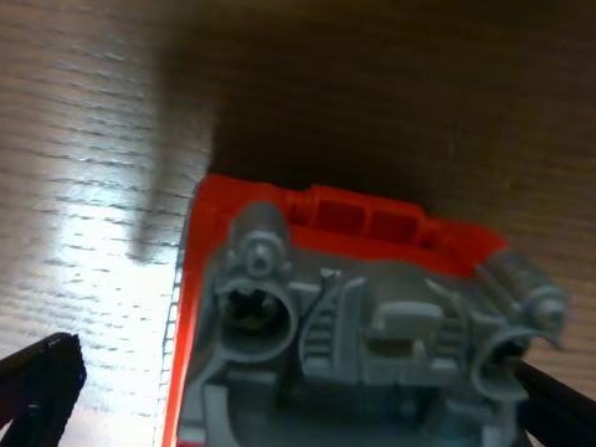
- How far back from the lens is point (101, 420) (inches)? Roughly is fine. Number only.
= 5
- Depth to point (553, 184), please. Answer in inches. Roughly is fine. Number only.
= 5
- Tell me how far into the scene point (253, 76) sits, measured from the camera. Answer in inches. Roughly is fine. Number only.
= 4
